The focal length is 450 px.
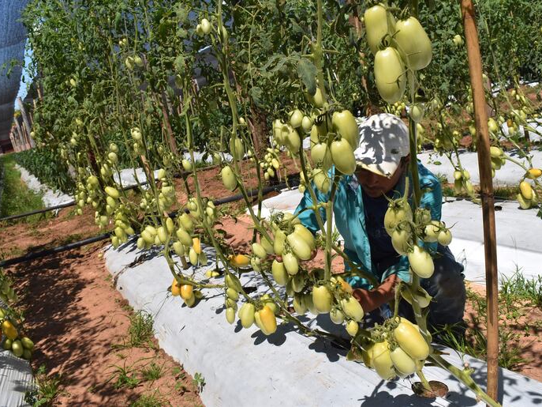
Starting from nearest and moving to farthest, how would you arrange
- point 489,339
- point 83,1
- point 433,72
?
point 489,339 → point 83,1 → point 433,72

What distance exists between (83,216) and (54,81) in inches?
126

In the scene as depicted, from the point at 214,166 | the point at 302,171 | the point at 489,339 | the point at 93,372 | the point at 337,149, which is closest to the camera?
the point at 337,149

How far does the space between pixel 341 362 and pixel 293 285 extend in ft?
1.56

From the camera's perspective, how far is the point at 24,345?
2556 mm

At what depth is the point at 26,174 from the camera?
19.1 meters

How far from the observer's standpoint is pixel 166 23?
5.37ft

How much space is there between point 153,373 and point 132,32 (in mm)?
2489

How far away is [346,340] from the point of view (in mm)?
1660

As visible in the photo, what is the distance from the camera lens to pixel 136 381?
219cm

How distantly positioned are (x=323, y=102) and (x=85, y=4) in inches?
113

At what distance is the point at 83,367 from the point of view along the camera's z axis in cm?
247

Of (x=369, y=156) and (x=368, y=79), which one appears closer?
(x=369, y=156)

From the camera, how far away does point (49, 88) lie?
3.80m

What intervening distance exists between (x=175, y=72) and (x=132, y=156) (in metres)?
1.05

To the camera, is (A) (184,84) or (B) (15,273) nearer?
(A) (184,84)

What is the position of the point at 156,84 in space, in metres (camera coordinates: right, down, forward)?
(-0.62, -0.64, 2.44)

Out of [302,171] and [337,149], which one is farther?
[302,171]

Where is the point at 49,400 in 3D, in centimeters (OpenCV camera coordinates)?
(-109, 96, 220)

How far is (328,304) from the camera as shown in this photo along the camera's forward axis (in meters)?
1.09

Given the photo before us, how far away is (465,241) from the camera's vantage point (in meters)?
2.68

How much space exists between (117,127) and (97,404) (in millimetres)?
2107

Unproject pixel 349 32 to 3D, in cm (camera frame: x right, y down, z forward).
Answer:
(25, -54, 140)
